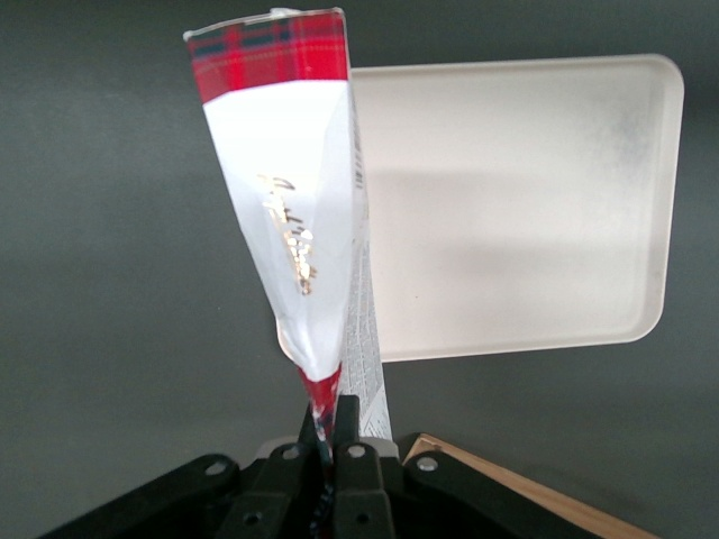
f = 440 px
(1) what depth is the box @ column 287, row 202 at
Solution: 0.123 meters
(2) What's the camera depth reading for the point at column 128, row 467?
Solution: 0.441 meters
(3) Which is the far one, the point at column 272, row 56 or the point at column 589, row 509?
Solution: the point at column 589, row 509
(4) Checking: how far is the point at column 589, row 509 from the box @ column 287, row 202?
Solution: 0.532 meters
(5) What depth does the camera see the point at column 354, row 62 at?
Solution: 0.371 meters
